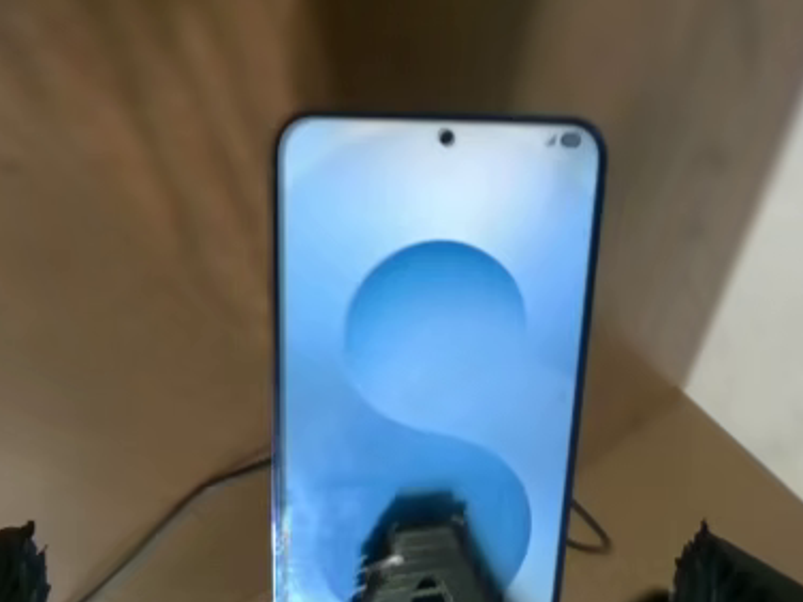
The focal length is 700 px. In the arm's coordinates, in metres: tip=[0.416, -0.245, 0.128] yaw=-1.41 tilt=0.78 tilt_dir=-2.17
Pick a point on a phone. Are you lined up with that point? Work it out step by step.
Phone: pixel (458, 398)
Spot straight below the gripper: (22, 78)
Error right in the image ≈ 0.045 m
Error up in the image ≈ -0.037 m
Image right, in the arm's axes = (cos(yaw), sin(yaw)) = (cos(-1.41), sin(-1.41)) = (0.160, -0.987)
Image up, in the arm's axes = (-sin(yaw), cos(yaw)) = (0.987, 0.160)
Move = error right × image right + error up × image up = 0.045 × (0.160, -0.987) + (-0.037) × (0.987, 0.160) = (-0.029, -0.050) m
New position = tip + move = (0.416, -0.245) + (-0.029, -0.050) = (0.387, -0.295) m
Length of the move = √((-0.029)² + (-0.050)²) = 0.058 m
Lined up (within 0.02 m)? 0.058 ≥ 0.02, so no
